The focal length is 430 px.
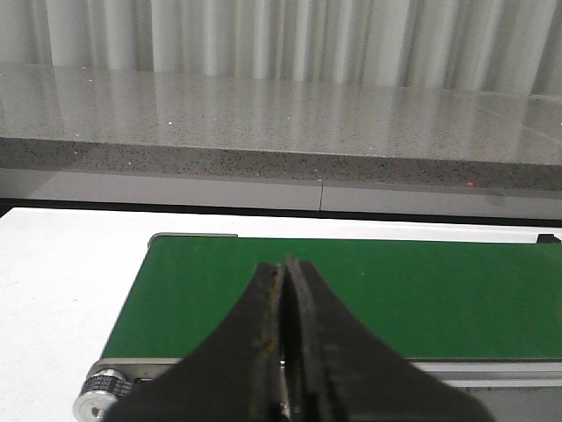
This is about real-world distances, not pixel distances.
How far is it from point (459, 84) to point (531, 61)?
181 millimetres

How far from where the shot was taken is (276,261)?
370 mm

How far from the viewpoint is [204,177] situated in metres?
0.58

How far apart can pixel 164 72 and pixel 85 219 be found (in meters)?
0.60

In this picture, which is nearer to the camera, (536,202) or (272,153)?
(272,153)

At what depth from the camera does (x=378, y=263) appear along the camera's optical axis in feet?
1.23

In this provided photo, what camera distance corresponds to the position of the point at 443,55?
3.663 ft

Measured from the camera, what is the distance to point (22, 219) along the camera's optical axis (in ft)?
1.82

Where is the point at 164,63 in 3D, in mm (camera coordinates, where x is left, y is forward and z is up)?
(282, 1040, 307)

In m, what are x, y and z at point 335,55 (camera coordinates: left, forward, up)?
(-0.140, 1.114, 0.349)

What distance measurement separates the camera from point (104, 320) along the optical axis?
15.33 inches

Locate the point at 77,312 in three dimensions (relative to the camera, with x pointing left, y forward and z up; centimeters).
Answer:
(18.7, 39.7, -11.0)

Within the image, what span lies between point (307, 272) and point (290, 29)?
1067mm

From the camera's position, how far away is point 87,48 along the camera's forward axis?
1.01 meters

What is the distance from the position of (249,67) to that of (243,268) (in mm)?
827

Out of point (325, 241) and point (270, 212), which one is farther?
point (270, 212)

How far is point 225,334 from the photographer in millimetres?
81

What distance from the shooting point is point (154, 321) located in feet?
0.96

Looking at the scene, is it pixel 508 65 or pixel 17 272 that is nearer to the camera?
pixel 17 272

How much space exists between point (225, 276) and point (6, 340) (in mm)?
193

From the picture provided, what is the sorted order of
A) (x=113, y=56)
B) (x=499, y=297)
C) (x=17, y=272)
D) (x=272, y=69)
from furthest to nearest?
(x=272, y=69)
(x=113, y=56)
(x=17, y=272)
(x=499, y=297)

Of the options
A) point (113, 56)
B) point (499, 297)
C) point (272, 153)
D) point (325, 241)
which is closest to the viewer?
point (499, 297)

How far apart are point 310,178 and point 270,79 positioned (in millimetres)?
607
